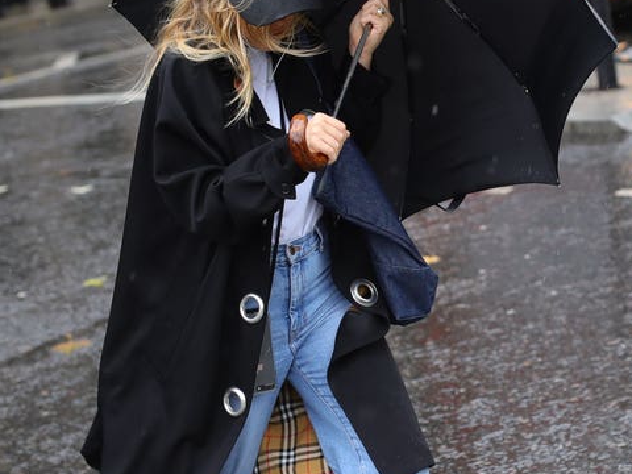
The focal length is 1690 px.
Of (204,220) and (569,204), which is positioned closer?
(204,220)

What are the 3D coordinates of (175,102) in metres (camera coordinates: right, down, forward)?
(-0.27, -0.26, 3.36)

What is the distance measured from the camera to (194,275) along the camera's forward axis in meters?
3.51

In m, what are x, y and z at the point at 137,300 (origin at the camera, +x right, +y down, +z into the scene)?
(-0.37, 0.13, 3.60)

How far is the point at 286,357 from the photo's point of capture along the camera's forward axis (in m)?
3.51

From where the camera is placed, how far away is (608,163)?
30.2 feet

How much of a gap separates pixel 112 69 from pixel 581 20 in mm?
14399

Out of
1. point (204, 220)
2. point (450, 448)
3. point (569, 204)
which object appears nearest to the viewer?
point (204, 220)

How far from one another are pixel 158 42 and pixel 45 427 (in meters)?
2.79

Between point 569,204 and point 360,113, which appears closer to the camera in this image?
point 360,113

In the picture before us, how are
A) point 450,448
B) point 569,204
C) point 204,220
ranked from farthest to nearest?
1. point 569,204
2. point 450,448
3. point 204,220

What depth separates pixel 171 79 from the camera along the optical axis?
3.38 meters

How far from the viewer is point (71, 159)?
1173 centimetres

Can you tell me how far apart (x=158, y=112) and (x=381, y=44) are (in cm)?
51

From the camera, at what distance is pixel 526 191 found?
889cm

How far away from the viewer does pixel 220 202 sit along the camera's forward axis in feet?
10.8

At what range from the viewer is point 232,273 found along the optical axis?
346cm

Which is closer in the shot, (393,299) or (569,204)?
(393,299)

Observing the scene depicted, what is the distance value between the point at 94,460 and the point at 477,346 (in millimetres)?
2711

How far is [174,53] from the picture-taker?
3.40 meters

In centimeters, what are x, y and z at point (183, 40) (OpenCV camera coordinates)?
(-26, -39, 338)

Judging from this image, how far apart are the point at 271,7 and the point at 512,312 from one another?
359 centimetres

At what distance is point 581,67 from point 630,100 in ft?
22.8
